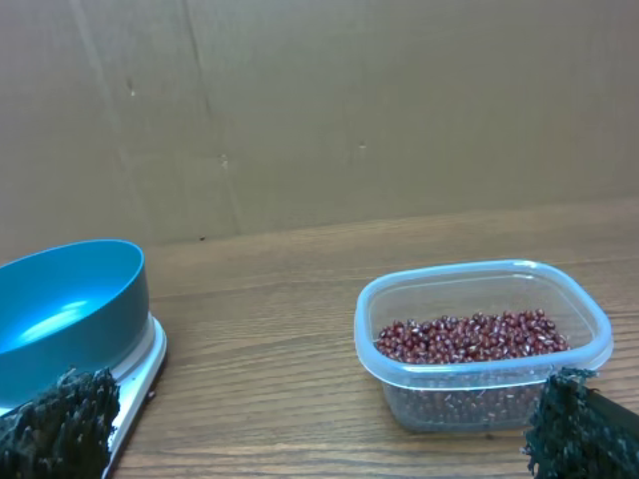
quick check: the beans at (474, 337) left or right of the tool tip -> right
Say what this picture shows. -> A clear plastic container of small dark red beans and a blue bowl on a white base sit on a wooden surface, with dark gripper tips at the bottom corners.
How much does the wrist need to advance for the fingertips to be even with the beans at (474, 337), in centimetres? Digits only. -> 18.4
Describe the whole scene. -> A wood-grain tabletop stands in front of a plain brownish panel with a few marks on it. On the right is an open, clear plastic container partly filled with small dark red beans, and on the left is a blue bowl resting on a white base that looks like a kitchen scale. Two dark, rough-textured gripper tips reach in from the lower corners.
Figure out the distance from the fingertips to the bowl at (35, 319). Give it in centimetres. Digits only. -> 41.6
Q: how far are the fingertips from the scale at (137, 366), in centimetres? Digits only. -> 32.4
